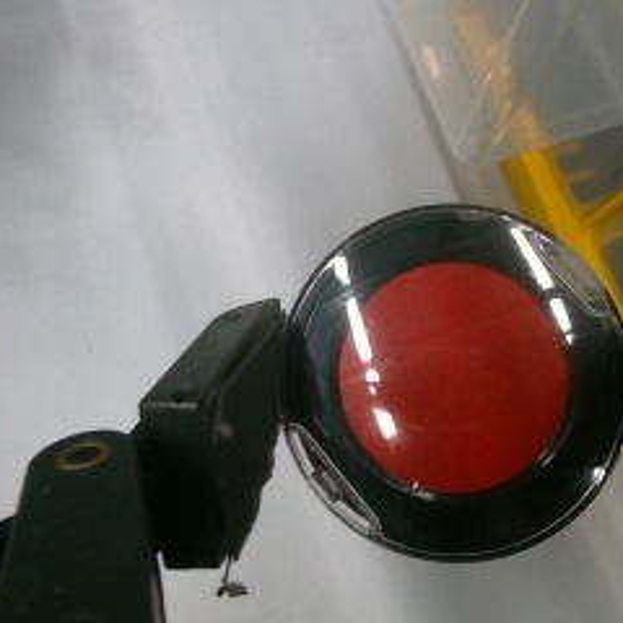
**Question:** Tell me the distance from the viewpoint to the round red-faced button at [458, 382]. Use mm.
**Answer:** Roughly 82 mm

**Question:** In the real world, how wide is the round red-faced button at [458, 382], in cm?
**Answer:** Roughly 3.3 cm

